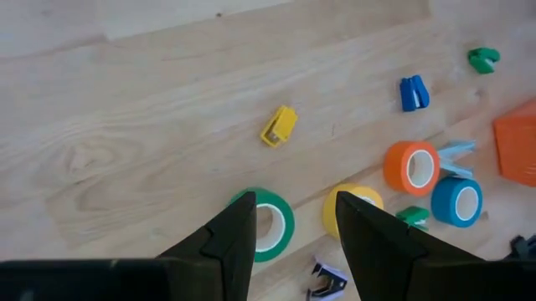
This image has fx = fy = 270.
The alignment correction needed for the green tape roll @ (272,243) in the gripper frame is 0.008 meters to the left and 0.104 meters down.
The along-axis distance from the fingertips to the green tape roll @ (272,243) works out to 0.104 meters.
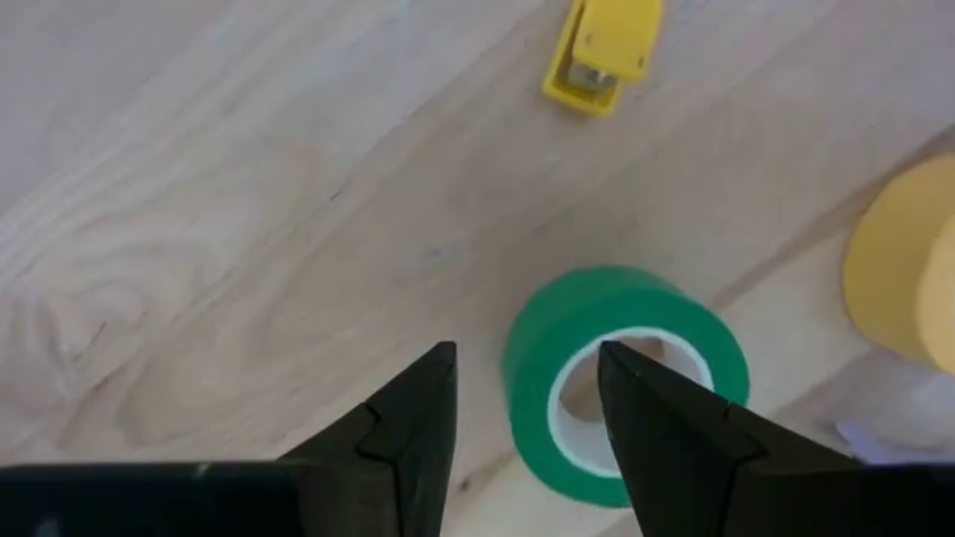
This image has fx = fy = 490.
The alignment correction needed for the green tape roll @ (605,303) in the gripper frame is 0.020 meters to the right and 0.008 meters up.
The along-axis distance from the fingertips to the green tape roll @ (605,303) works out to 0.012 meters.
